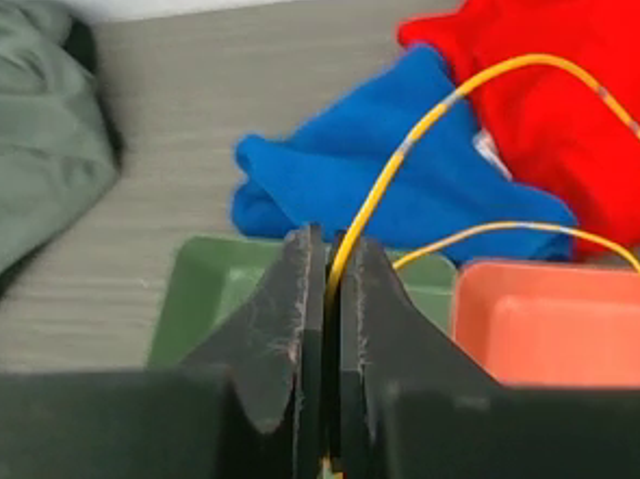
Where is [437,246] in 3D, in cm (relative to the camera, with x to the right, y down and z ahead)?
(6.2, 0.3, 44.9)

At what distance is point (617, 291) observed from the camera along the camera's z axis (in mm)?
426

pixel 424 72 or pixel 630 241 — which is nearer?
pixel 630 241

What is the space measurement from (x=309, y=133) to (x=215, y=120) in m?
0.122

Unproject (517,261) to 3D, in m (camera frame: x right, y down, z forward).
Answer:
(0.099, 0.010, 0.423)

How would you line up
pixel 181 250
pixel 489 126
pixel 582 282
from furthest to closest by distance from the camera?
pixel 181 250, pixel 489 126, pixel 582 282

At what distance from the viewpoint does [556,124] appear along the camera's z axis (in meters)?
0.442

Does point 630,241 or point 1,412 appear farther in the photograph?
point 630,241

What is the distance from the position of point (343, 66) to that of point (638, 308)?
262 millimetres

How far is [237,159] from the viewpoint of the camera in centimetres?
55.6

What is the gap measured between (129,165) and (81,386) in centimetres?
62.8

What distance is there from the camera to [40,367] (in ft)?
2.028

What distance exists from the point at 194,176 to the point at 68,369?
159 mm

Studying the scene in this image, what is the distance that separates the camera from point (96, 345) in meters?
0.601

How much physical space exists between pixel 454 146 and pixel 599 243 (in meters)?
0.092

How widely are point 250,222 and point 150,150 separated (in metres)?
0.144

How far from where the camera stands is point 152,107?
0.656 m

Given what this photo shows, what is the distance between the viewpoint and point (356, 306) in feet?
0.353

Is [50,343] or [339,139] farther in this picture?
[50,343]

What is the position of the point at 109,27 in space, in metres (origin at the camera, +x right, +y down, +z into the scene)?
(-0.178, -0.180, 0.711)

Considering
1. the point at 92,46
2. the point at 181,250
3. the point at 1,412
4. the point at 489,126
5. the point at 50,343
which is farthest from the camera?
the point at 92,46

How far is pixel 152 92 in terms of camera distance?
0.663 metres

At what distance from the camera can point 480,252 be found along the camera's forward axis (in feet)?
1.436
